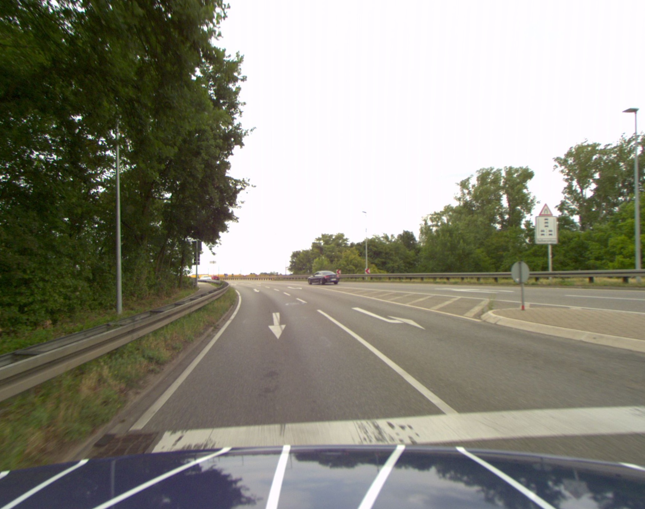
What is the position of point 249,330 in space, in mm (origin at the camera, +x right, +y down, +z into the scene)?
(-2112, 2183, 9337)

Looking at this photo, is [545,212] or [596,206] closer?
[545,212]

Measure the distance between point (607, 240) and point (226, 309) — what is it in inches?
2546

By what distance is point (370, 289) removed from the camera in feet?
76.7

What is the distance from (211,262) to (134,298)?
1334 inches

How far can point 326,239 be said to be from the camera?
65.8 m

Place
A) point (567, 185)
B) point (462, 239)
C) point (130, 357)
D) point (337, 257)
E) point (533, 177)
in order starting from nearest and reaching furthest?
point (130, 357) → point (337, 257) → point (462, 239) → point (533, 177) → point (567, 185)

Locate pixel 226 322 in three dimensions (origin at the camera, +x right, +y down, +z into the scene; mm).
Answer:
(-3329, 2346, 11179)

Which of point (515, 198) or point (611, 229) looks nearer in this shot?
point (611, 229)

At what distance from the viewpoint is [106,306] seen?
11591mm

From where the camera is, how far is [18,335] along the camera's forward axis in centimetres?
664

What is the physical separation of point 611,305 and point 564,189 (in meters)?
76.9

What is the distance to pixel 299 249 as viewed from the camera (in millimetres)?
64358

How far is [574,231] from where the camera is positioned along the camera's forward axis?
62.1 metres

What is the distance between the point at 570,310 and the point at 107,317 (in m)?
14.8

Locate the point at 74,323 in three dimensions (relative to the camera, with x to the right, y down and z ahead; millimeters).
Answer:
(-6774, 1882, 8450)

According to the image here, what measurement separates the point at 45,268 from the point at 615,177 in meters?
83.7

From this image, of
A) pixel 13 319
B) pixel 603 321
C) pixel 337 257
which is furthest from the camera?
pixel 337 257

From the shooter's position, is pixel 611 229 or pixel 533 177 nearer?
pixel 611 229

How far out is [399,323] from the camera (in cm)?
950

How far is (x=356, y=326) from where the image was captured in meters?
9.36

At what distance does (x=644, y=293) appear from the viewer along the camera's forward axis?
15339 mm

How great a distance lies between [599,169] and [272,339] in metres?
80.9
